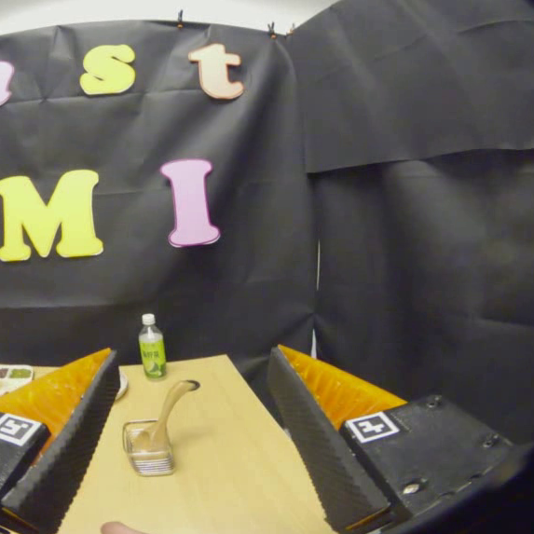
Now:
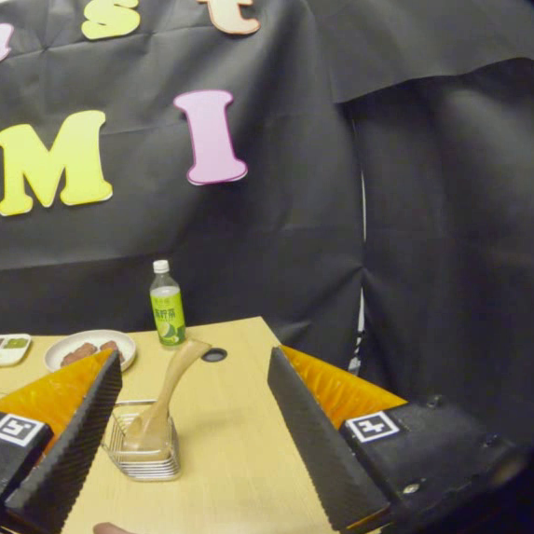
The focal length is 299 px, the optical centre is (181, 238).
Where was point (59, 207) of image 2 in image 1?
[55, 258]
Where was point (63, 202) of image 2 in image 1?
[59, 254]
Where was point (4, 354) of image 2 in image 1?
[12, 383]
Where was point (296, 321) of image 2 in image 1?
[256, 357]
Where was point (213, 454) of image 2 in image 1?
[196, 459]
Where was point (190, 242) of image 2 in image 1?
[169, 293]
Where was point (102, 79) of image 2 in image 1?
[97, 138]
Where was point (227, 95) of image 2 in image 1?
[208, 165]
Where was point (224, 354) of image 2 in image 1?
[197, 384]
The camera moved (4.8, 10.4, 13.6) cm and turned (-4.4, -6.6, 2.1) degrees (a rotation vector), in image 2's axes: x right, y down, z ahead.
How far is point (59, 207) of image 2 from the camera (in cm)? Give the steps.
In image 1: (55, 258)
Lens distortion: too large to triangulate
Depth: about 75.8 cm
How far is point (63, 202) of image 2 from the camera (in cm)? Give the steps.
In image 1: (59, 254)
Lens distortion: too large to triangulate
Depth: about 75.8 cm
